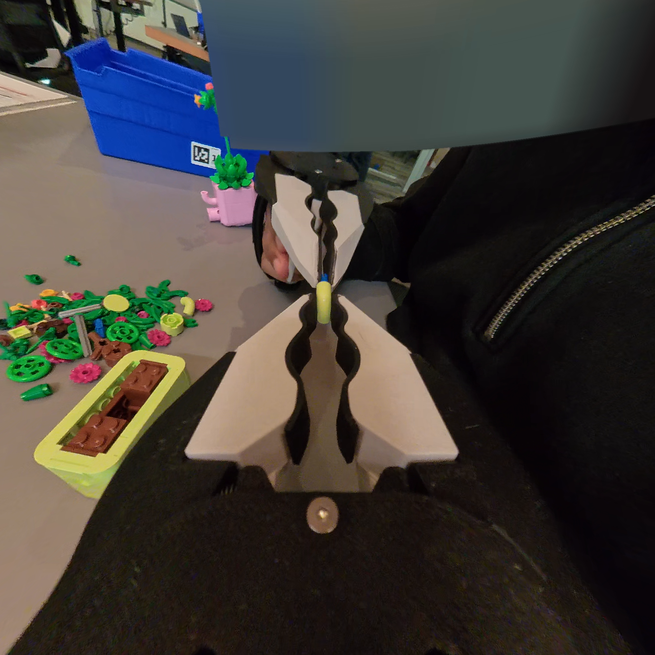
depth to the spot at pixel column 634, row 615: 11.7cm
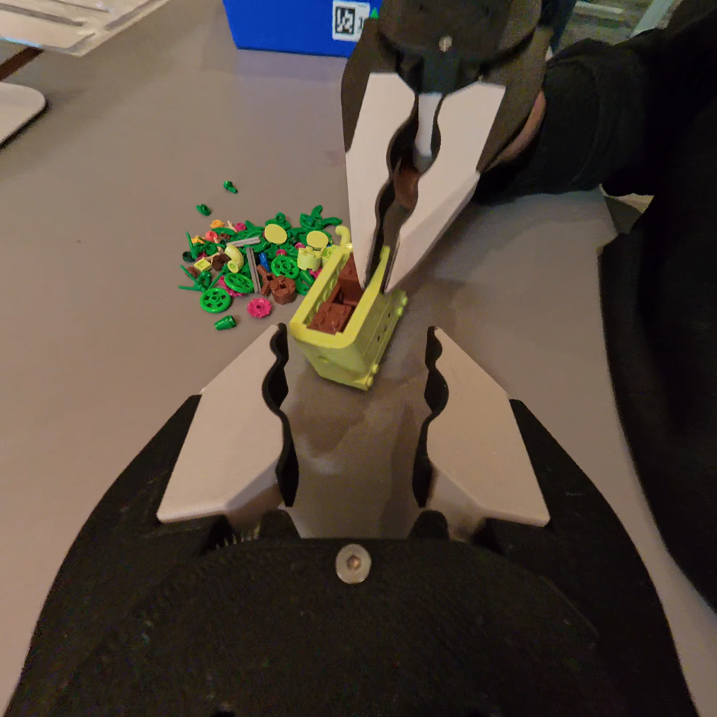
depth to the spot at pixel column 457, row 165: 13.3cm
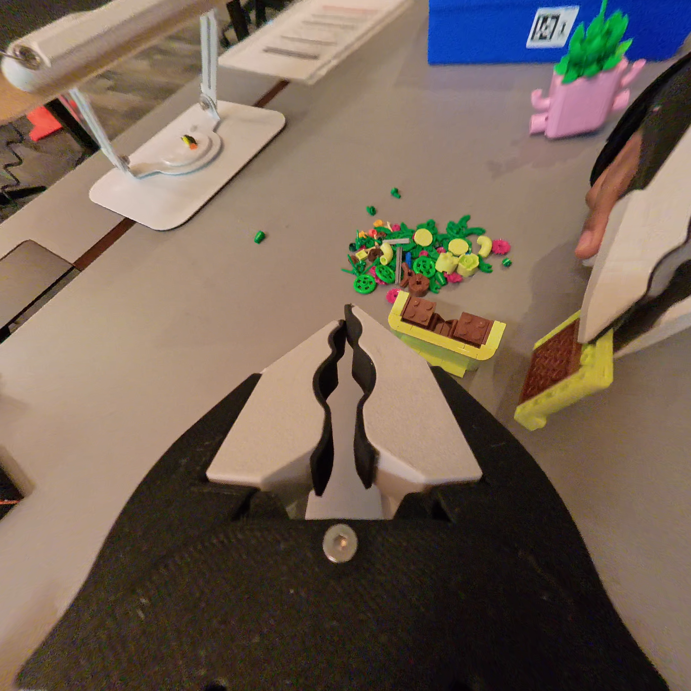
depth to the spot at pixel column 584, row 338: 12.9cm
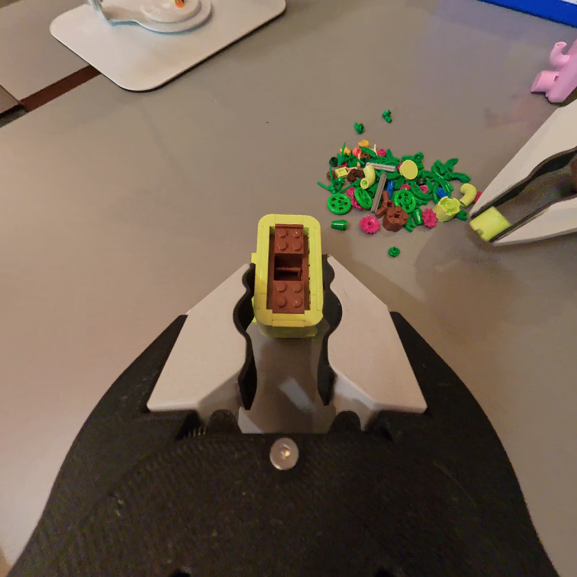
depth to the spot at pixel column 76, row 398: 14.3cm
